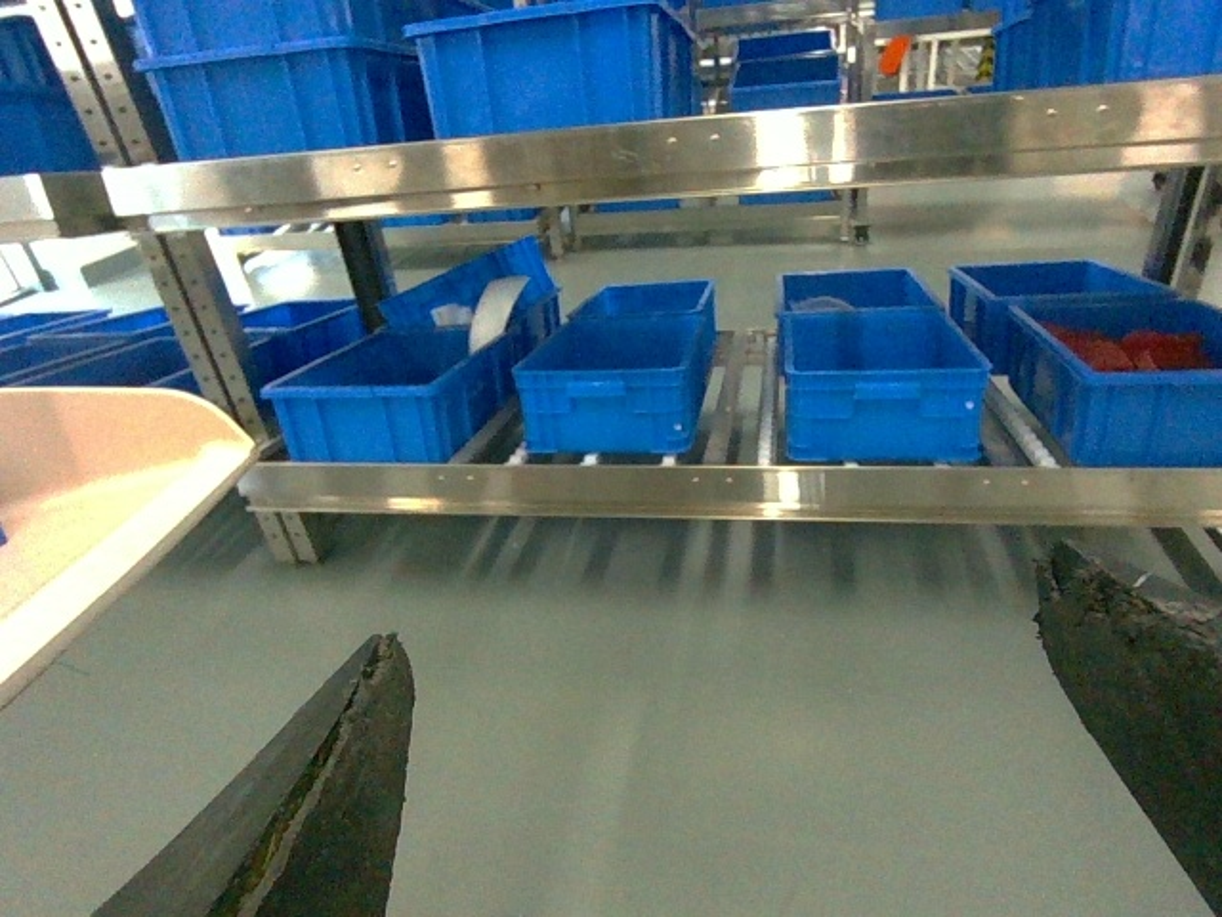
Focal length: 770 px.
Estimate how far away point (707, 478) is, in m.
1.341
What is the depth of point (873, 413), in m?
1.311
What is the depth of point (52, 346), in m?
2.072
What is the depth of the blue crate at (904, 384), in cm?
123.0
